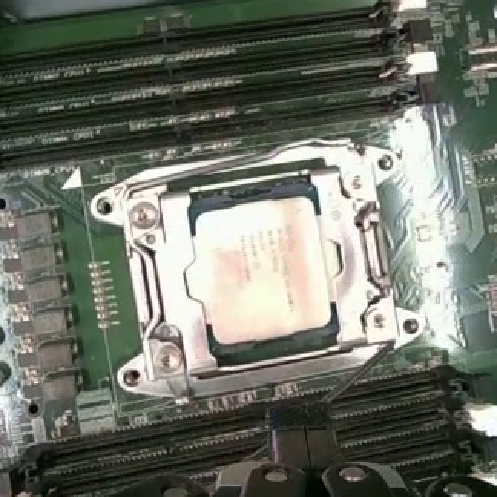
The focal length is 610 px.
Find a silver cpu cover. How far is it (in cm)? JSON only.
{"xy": [260, 264], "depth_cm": 19.4}
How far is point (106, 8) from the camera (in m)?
0.200
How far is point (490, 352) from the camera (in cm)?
21.0
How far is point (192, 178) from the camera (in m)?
0.199
